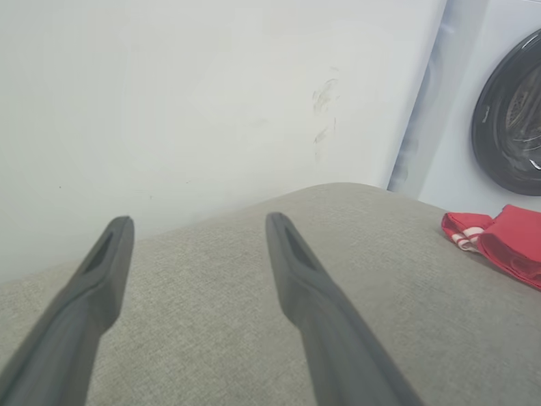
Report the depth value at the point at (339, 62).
roughly 70.8 centimeters
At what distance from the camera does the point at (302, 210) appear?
roughly 42.6 centimeters
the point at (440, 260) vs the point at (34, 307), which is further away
the point at (440, 260)
